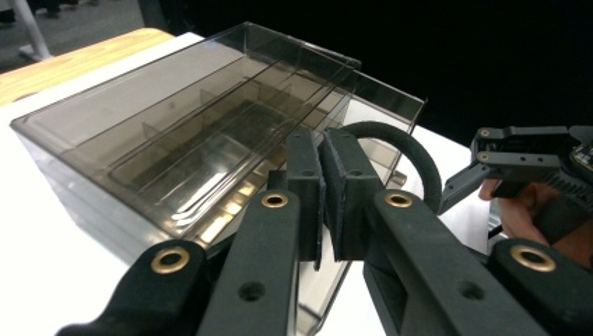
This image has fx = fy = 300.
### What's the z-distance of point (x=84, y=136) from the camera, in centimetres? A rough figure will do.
22 cm

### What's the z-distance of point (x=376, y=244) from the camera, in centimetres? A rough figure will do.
8 cm

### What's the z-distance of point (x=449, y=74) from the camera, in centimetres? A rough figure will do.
76 cm

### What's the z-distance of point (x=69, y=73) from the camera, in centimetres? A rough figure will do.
41 cm

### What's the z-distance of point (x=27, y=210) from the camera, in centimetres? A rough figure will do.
25 cm

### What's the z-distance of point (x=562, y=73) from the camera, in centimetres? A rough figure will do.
63 cm

